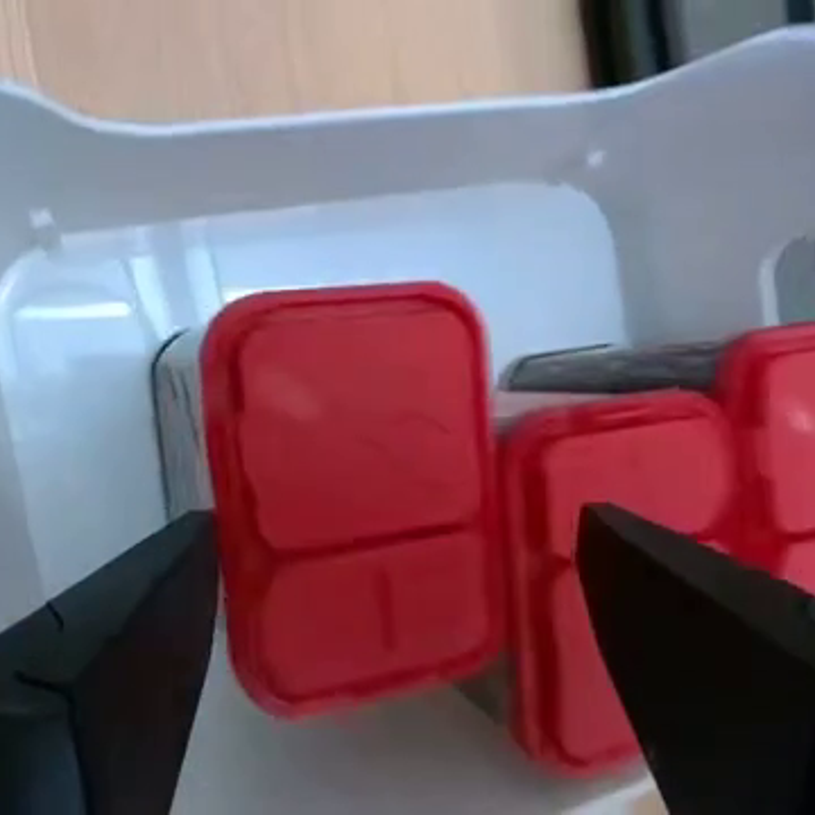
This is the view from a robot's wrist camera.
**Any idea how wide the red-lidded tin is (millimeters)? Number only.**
45

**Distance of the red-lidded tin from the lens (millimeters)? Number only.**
108

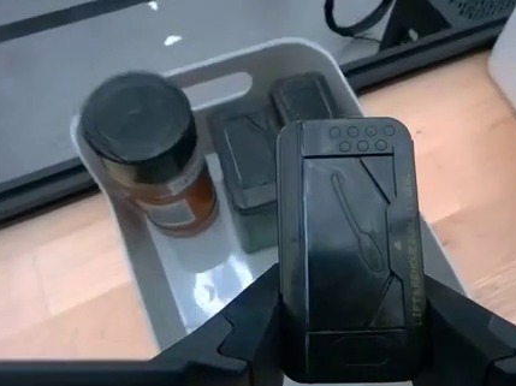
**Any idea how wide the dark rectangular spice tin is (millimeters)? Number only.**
29

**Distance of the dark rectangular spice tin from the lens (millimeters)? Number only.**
81

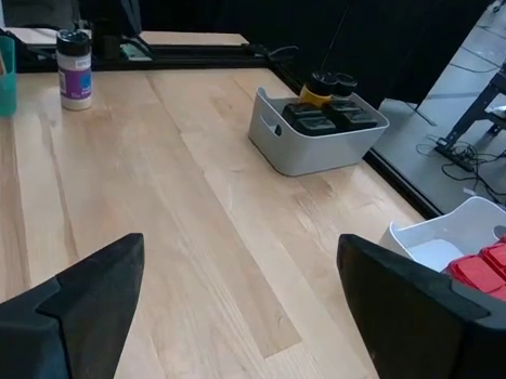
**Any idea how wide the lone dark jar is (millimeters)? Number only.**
48

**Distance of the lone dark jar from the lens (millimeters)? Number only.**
511

